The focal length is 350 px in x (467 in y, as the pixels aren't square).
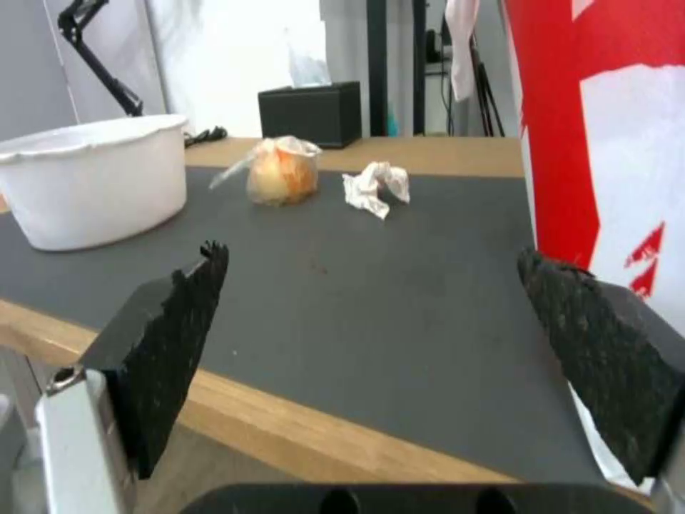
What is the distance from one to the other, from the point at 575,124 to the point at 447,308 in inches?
5.68

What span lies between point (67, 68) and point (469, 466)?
4.879 feet

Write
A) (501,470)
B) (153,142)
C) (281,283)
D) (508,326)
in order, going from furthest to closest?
1. (153,142)
2. (281,283)
3. (508,326)
4. (501,470)

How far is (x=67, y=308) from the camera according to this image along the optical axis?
31.6 centimetres

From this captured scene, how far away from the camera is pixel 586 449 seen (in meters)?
0.179

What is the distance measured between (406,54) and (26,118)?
4.177ft

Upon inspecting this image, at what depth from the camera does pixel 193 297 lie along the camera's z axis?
97 mm

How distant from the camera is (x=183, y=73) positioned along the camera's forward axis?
101.6 centimetres

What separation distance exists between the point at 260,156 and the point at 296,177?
0.058 meters

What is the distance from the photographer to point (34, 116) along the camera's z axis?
3.479 ft

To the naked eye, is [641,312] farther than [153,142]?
No

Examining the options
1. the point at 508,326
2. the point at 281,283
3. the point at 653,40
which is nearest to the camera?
the point at 653,40

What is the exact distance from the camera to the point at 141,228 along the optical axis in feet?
1.409

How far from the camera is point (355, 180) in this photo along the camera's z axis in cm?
44.0

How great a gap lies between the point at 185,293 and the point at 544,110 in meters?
0.178

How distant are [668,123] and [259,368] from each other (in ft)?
0.759

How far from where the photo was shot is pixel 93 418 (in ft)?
0.200

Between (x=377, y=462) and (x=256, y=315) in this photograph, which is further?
(x=256, y=315)

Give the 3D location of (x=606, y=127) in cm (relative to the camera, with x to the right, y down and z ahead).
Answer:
(10.7, -4.1, 14.1)

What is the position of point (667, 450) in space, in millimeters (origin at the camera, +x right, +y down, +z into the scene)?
(67, 30, 72)

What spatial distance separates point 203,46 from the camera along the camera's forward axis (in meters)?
0.955

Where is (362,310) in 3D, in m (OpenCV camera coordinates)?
(0.015, 0.031, 0.283)

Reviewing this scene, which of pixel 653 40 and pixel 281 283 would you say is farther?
pixel 281 283
